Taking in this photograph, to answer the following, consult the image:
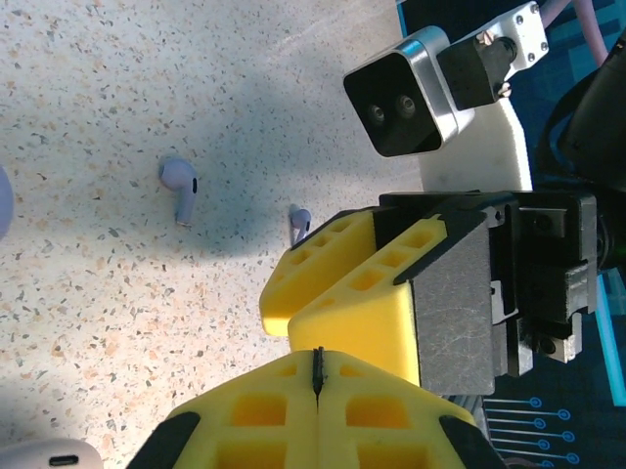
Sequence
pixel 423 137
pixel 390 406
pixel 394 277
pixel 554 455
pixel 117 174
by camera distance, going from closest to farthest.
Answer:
pixel 390 406 < pixel 394 277 < pixel 423 137 < pixel 117 174 < pixel 554 455

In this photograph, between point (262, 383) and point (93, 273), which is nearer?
point (262, 383)

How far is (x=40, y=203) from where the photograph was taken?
14.5 cm

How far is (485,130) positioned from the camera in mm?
151

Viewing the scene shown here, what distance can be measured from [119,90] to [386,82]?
0.127 meters

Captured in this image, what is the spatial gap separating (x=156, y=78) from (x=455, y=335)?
0.190m

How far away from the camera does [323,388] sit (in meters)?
0.072

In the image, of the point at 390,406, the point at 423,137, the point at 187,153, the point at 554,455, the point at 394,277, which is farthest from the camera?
the point at 554,455

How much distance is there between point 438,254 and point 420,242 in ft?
0.053

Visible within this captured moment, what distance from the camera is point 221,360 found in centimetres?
20.5

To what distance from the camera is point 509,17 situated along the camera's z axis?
0.133m

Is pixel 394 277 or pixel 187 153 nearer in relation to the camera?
pixel 394 277

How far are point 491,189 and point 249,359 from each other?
0.159 m

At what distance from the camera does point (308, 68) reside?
34.8 cm

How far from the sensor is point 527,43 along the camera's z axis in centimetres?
13.6

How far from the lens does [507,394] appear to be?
0.670m

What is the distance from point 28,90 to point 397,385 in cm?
17.1

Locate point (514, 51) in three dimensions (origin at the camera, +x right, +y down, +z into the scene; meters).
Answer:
(0.073, -0.066, 0.136)

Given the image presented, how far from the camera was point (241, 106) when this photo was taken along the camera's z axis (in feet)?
0.842

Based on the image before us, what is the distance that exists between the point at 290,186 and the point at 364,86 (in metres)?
0.143

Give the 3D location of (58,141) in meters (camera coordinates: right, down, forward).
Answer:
(-0.104, -0.038, 0.154)

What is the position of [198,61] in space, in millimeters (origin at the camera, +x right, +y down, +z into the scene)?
(-70, -105, 229)

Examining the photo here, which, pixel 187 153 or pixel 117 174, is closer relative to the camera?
pixel 117 174
